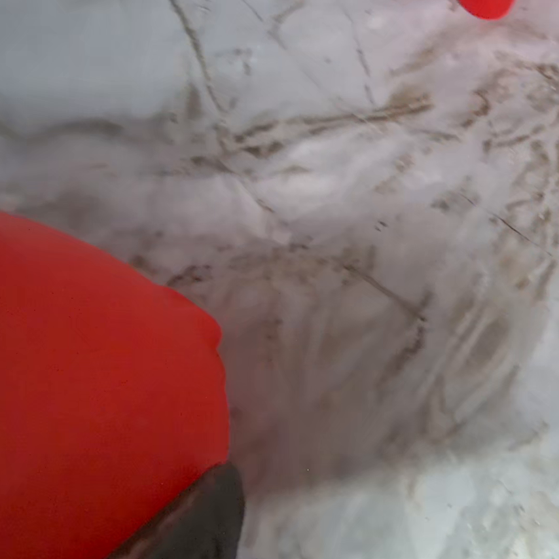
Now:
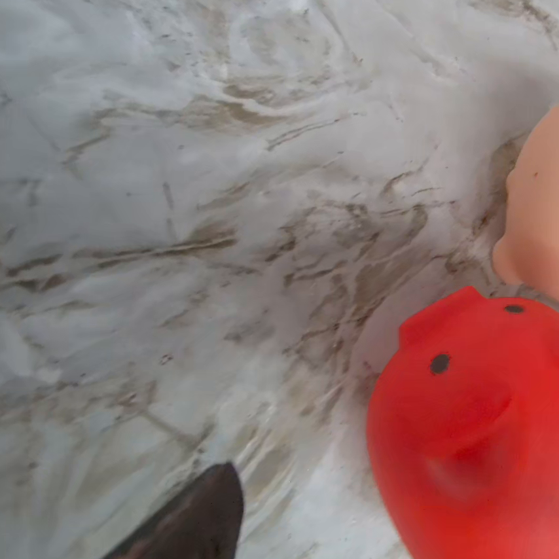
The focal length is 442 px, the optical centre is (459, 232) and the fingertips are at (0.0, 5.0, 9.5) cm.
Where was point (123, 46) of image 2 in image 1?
out of view
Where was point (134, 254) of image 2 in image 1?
[340, 121]
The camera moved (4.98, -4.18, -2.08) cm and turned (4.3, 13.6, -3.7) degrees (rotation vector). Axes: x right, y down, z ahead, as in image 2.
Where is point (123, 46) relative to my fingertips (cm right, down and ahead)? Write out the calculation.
Same point in image 1: out of view, so can't triangulate
Depth by eye ~ 20.3 cm
Right of the camera ~ -15.4 cm
Down from the camera ~ -8.0 cm
Offset = (right, down, depth) - fingertips = (-15.4, -8.0, 20.3) - (0.0, 5.0, 9.5) = (-15.4, -13.0, 10.8) cm
Between the fingers? no
